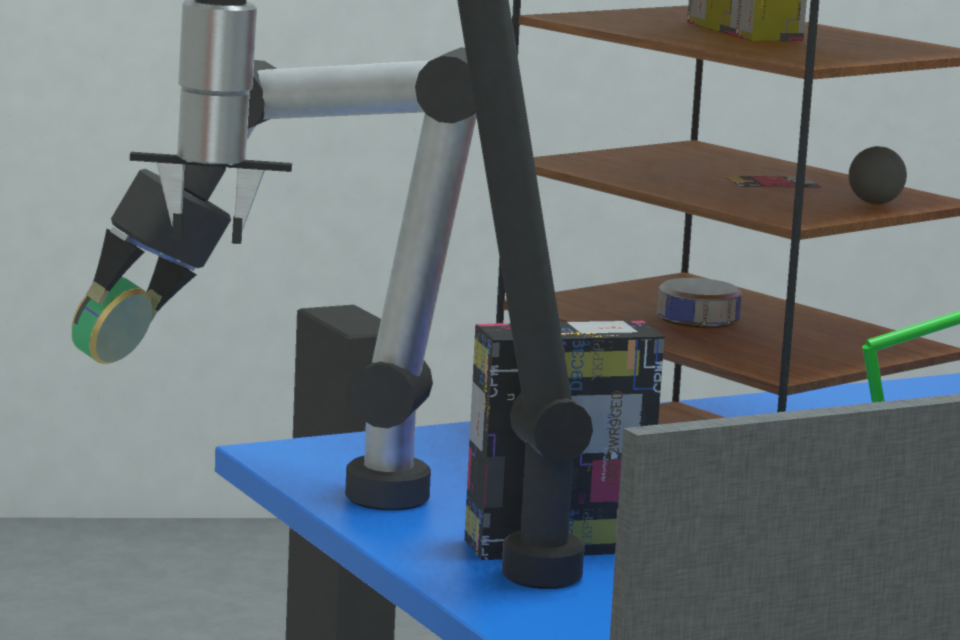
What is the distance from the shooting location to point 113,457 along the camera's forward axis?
530.3 centimetres

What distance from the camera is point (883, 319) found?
547.5 cm

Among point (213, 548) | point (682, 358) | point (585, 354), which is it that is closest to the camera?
point (585, 354)

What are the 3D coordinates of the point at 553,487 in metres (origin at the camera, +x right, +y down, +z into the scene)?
(0.065, 0.149, 2.300)

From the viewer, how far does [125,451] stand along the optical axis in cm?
530.4

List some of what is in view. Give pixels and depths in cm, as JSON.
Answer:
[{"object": "card", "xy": [769, 181], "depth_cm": 261.8}]

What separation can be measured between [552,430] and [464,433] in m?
0.511

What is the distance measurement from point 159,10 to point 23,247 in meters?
0.549

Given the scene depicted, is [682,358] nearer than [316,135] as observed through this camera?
Yes

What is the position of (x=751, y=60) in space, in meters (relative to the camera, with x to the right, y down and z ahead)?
(0.252, -0.241, 2.398)

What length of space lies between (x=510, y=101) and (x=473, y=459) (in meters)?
0.374

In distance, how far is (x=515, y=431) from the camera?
232.6 centimetres

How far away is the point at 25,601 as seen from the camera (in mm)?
4832

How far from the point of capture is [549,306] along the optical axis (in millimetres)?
2258

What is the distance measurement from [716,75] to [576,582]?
10.106ft

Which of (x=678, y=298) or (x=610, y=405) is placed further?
(x=678, y=298)

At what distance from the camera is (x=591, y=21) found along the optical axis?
2.615m

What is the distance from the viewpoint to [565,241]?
5.332 m
